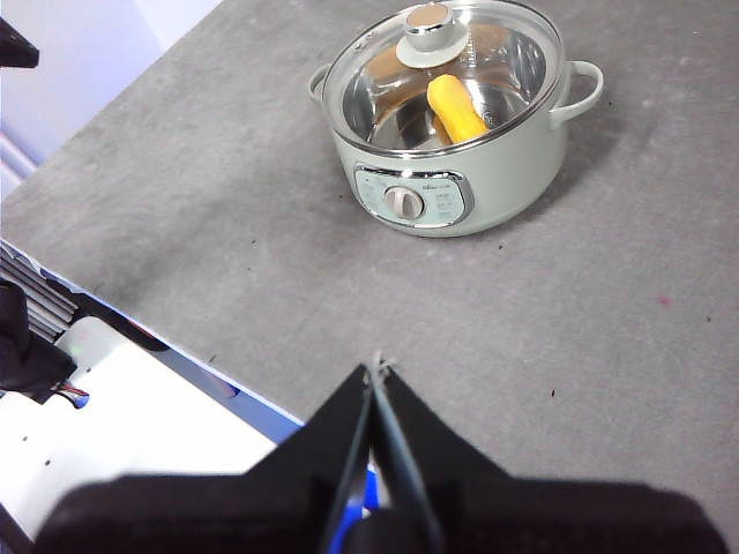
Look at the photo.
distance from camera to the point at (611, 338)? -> 456 mm.
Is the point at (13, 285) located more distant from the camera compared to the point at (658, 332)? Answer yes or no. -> Yes.
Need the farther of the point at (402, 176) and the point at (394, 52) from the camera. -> The point at (394, 52).
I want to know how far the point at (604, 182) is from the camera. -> 549 mm.
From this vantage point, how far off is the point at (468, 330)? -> 495 mm.
